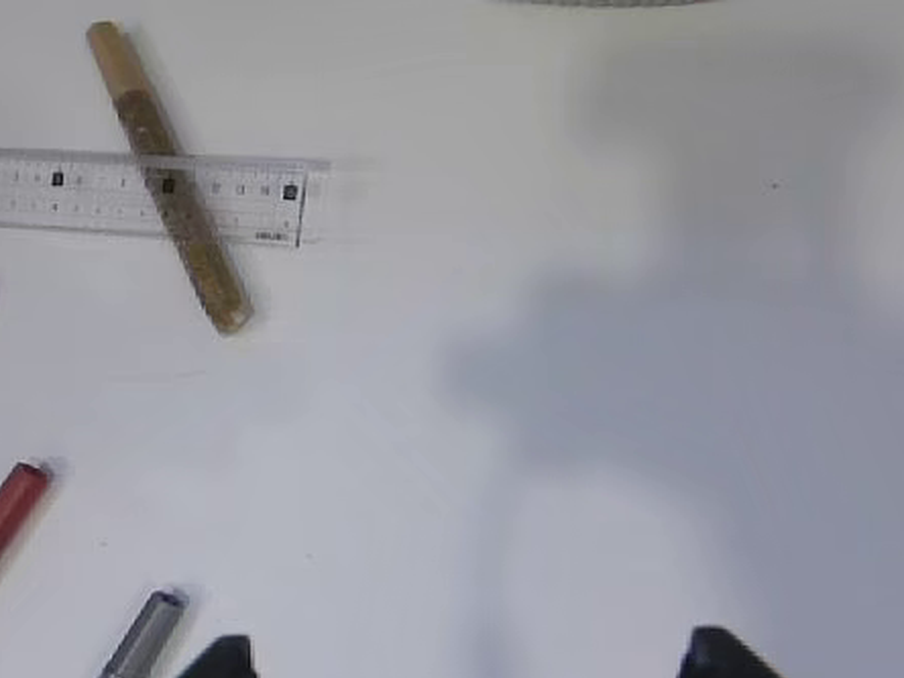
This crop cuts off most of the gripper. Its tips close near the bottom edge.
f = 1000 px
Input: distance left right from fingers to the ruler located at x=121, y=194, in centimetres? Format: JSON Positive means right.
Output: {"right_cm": -12.1}
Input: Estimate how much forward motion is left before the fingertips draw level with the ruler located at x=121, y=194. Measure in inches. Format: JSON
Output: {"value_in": 11.1}
